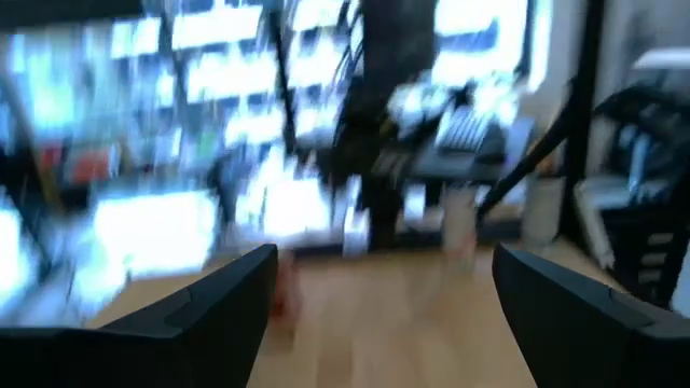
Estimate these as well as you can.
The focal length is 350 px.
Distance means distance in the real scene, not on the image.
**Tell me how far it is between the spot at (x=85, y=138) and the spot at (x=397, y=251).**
10.5 feet.

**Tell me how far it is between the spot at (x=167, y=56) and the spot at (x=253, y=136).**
3.0 feet.

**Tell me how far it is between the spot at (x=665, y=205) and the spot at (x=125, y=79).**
11.0 feet.

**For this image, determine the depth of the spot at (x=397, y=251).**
2.3 feet.

